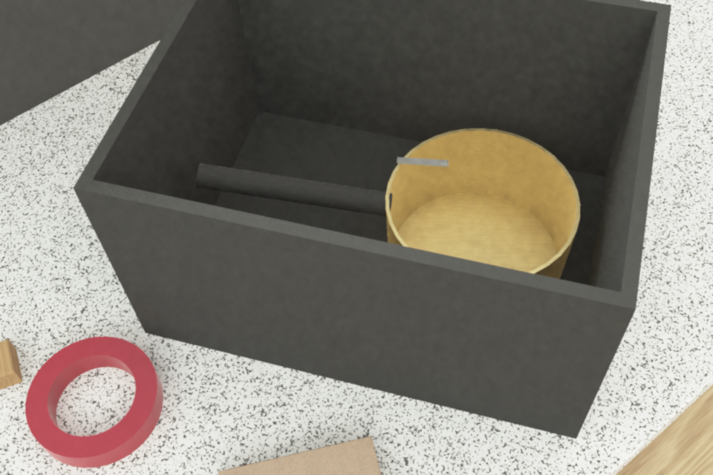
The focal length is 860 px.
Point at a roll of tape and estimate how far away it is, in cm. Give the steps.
Position in the image: (112, 438)
Endpoints: (46, 450), (144, 352)
Size in the image = sqrt((144 - 46)^2 + (450 - 352)^2) = 139 px
Real size: about 11.3 cm
Depth = focal length * real size / size in the image = 860 * 11.3 / 139 = 69.9 cm
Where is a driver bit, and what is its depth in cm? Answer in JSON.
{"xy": [422, 162], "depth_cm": 77.2}
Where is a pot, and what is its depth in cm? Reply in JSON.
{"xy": [454, 205], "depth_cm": 86.8}
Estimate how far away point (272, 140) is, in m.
0.93
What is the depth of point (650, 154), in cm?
62.2
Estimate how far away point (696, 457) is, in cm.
163.2
